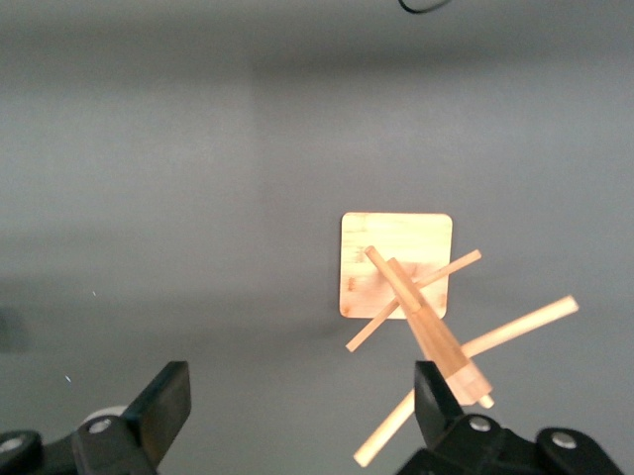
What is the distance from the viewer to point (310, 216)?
0.574 meters

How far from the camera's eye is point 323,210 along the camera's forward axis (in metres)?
0.572

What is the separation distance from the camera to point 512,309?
586 mm

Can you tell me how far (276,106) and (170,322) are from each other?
37.1cm

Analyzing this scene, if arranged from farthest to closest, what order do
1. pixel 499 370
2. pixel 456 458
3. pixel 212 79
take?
pixel 499 370 > pixel 212 79 > pixel 456 458

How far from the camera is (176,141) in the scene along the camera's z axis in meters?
0.563

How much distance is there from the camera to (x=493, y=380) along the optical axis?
1.981 feet

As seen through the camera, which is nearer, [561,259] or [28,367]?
[561,259]

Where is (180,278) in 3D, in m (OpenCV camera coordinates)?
(-0.216, 0.062, 0.594)

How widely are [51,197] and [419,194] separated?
1.834 feet

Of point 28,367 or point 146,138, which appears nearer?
point 146,138

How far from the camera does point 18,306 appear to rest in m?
0.609

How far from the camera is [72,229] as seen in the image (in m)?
0.588

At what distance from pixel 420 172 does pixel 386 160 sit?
0.052 metres

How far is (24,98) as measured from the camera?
56.1 cm

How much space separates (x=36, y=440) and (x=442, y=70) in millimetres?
581

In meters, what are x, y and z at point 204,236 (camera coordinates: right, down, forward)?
(-0.175, -0.005, 0.583)

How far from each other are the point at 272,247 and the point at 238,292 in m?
0.090

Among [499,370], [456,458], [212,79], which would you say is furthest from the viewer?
[499,370]

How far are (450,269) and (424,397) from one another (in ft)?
1.030

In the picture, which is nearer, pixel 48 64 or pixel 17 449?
pixel 17 449

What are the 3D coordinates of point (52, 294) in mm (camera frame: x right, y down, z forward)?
(-425, 88, 605)

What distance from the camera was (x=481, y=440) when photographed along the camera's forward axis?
97 mm
